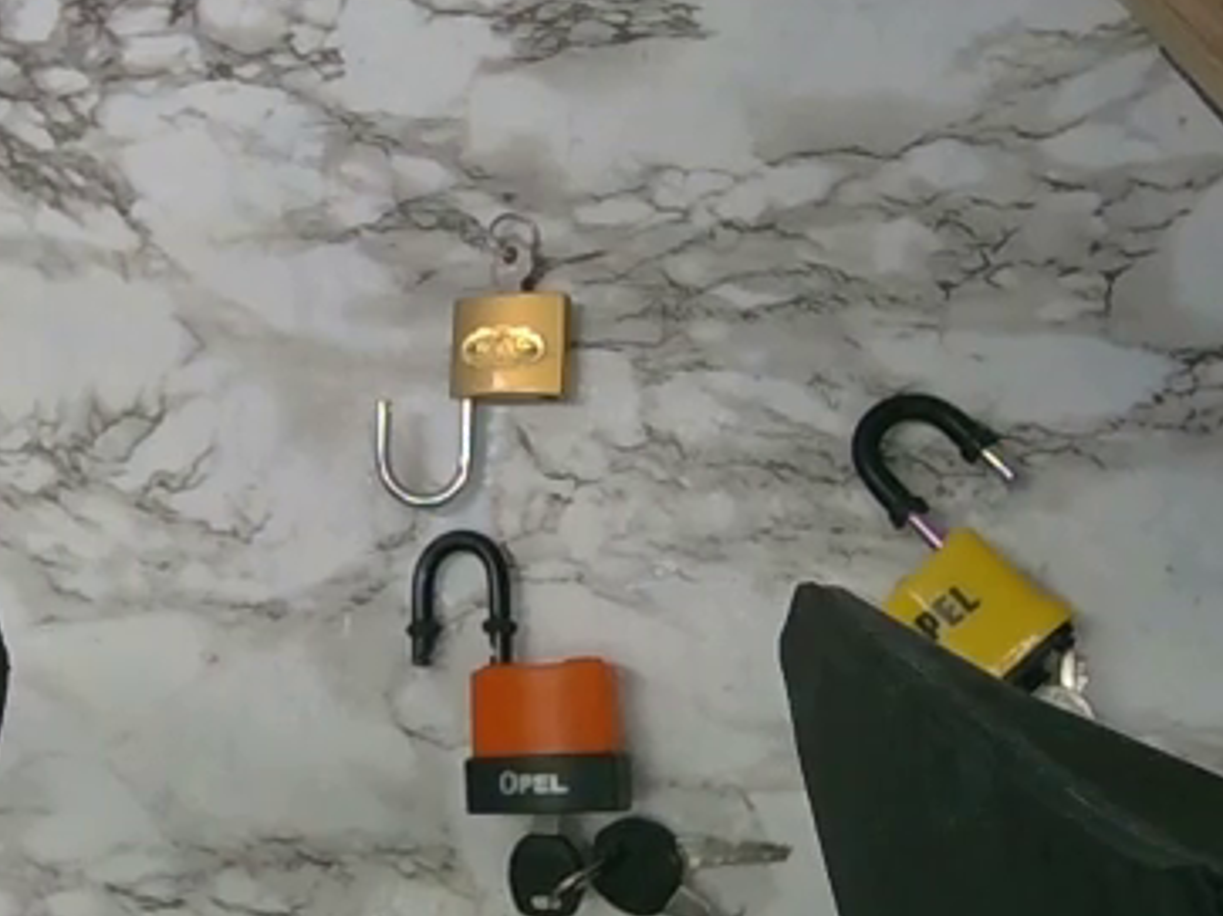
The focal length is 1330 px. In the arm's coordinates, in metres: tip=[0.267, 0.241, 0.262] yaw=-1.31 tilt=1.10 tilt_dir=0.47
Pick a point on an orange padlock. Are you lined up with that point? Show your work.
Orange padlock: pixel (552, 758)
Going straight down, the gripper lands at: (751, 666)
Offset right in the picture ≈ -0.051 m
Offset up in the picture ≈ -0.025 m
Picture right, in the arm's axes = (cos(yaw), sin(yaw)) = (cos(-1.31), sin(-1.31)) = (0.258, -0.966)
Picture up, in the arm's axes = (-sin(yaw), cos(yaw)) = (0.966, 0.258)
Move = offset right × picture right + offset up × picture up = -0.051 × (0.258, -0.966) + (-0.025) × (0.966, 0.258) = (-0.037, 0.043) m
Target = tip + move = (0.267, 0.241) + (-0.037, 0.043) = (0.230, 0.284) m
Length of the move = √((-0.037)² + 0.043²) = 0.057 m
Lined up (within 0.02 m)? 0.057 ≥ 0.02, so no
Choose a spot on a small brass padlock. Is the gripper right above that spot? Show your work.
Small brass padlock: pixel (508, 336)
Going straight down, the gripper lands at: (751, 666)
Offset right in the picture ≈ -0.065 m
Offset up in the picture ≈ 0.099 m
Picture right, in the arm's axes = (cos(yaw), sin(yaw)) = (cos(-1.31), sin(-1.31)) = (0.258, -0.966)
Picture up, in the arm's axes = (-sin(yaw), cos(yaw)) = (0.966, 0.258)
Move = offset right × picture right + offset up × picture up = -0.065 × (0.258, -0.966) + 0.099 × (0.966, 0.258) = (0.079, 0.088) m
Target = tip + move = (0.267, 0.241) + (0.079, 0.088) = (0.346, 0.329) m
Length of the move = √(0.079² + 0.088²) = 0.118 m
Lined up (within 0.02 m)? 0.118 ≥ 0.02, so no
